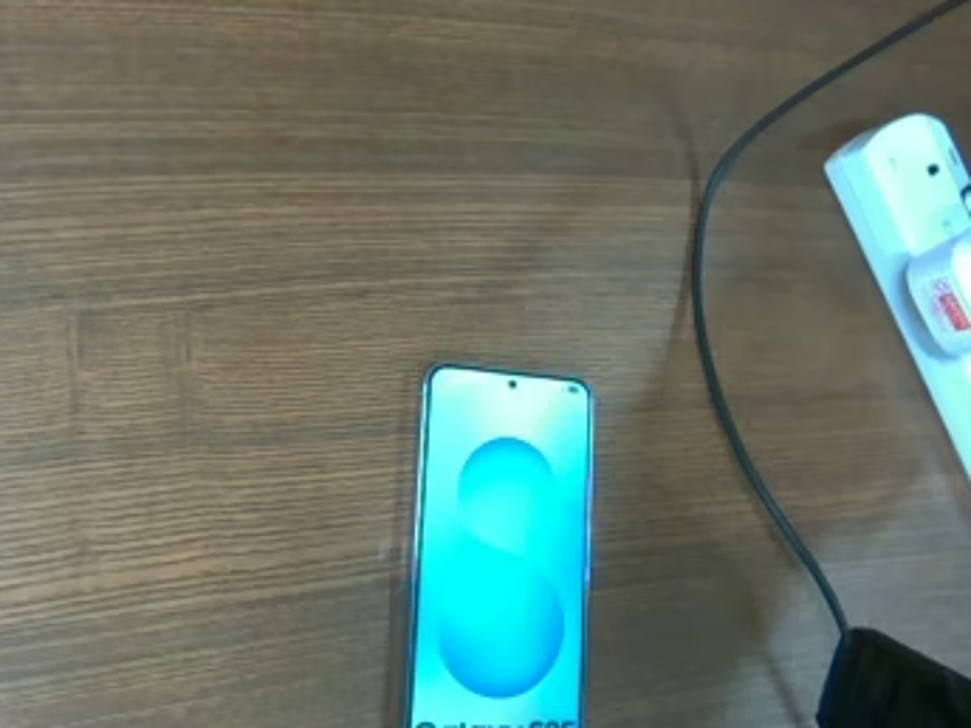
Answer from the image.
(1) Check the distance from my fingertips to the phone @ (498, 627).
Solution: Approx. 254 mm
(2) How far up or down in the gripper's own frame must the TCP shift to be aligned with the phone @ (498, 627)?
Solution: 167 mm down
